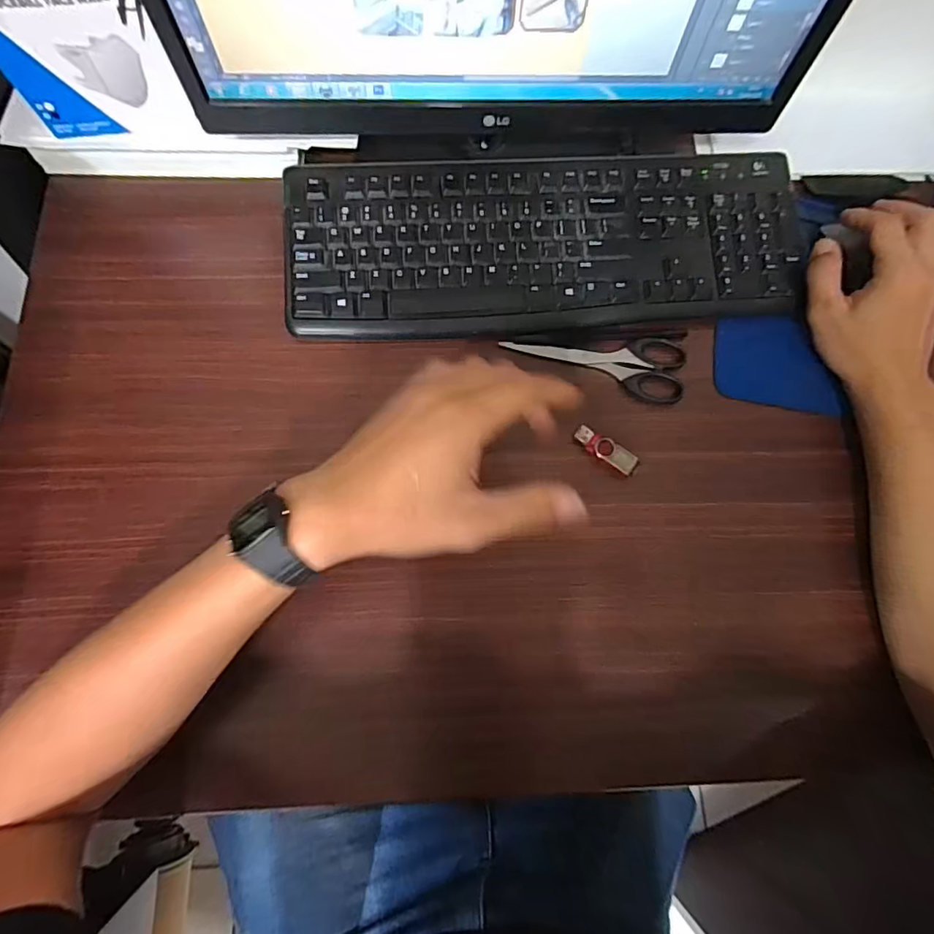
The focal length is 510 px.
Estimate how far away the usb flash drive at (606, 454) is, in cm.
40.0
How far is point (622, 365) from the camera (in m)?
0.418
